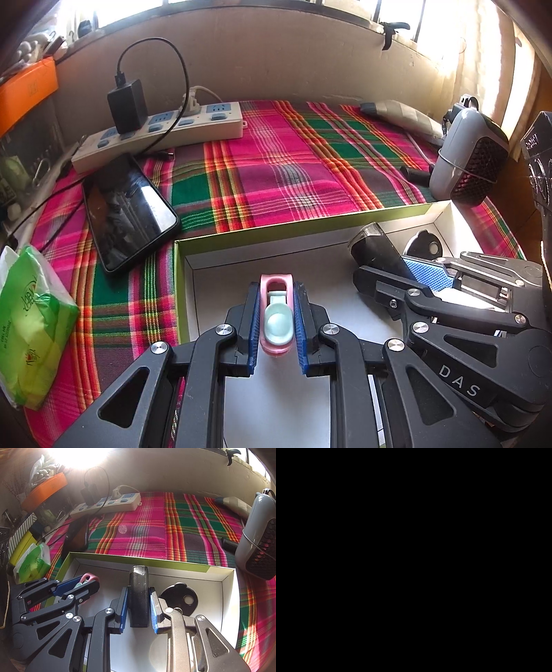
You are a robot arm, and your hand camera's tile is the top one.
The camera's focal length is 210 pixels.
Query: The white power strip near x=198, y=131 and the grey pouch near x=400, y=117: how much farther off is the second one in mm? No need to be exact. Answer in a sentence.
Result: Relative to the white power strip near x=198, y=131, the grey pouch near x=400, y=117 is further back by 89 mm.
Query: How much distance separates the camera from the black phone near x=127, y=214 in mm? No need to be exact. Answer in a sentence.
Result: Relative to the camera, the black phone near x=127, y=214 sits at a depth of 151 mm.
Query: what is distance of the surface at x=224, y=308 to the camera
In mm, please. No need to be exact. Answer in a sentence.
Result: From the viewpoint of this photo, the surface at x=224, y=308 is 124 mm away.
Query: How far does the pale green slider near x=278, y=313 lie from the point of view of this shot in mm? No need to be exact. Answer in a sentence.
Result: The depth at the pale green slider near x=278, y=313 is 99 mm.
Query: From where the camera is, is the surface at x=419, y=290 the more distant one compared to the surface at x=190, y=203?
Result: No
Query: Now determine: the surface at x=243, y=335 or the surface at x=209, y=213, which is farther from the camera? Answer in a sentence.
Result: Depth comparison of the surface at x=243, y=335 and the surface at x=209, y=213: the farther is the surface at x=209, y=213.
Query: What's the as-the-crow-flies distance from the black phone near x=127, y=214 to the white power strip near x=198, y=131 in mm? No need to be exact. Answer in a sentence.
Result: Between the black phone near x=127, y=214 and the white power strip near x=198, y=131, the distance is 131 mm.
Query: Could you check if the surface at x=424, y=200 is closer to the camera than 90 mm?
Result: No
